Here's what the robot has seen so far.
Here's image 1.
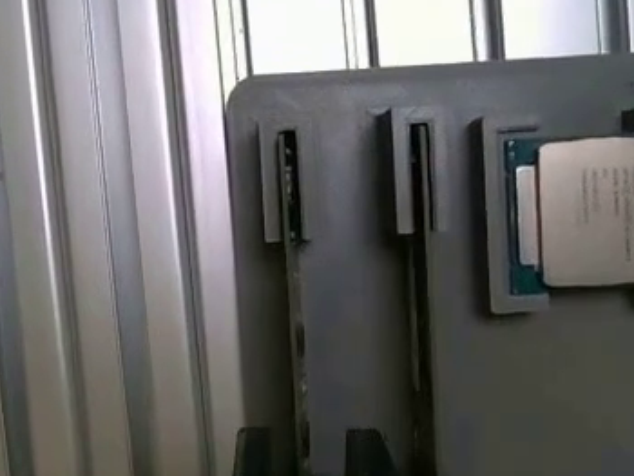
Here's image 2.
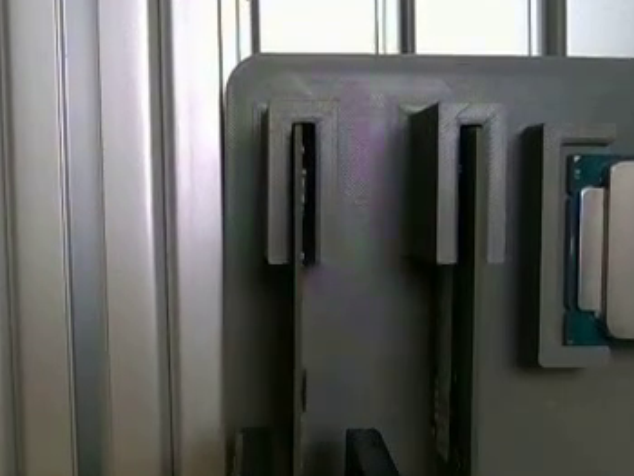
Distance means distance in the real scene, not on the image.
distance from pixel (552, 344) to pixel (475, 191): 4.5 cm
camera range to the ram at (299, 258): 15.1 cm
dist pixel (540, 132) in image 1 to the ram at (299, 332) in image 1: 9.1 cm
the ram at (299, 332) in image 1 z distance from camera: 21.1 cm
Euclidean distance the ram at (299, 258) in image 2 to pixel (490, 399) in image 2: 6.7 cm
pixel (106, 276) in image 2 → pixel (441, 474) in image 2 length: 9.7 cm
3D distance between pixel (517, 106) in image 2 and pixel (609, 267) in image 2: 4.5 cm
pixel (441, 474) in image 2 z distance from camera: 17.8 cm
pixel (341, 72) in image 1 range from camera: 21.9 cm
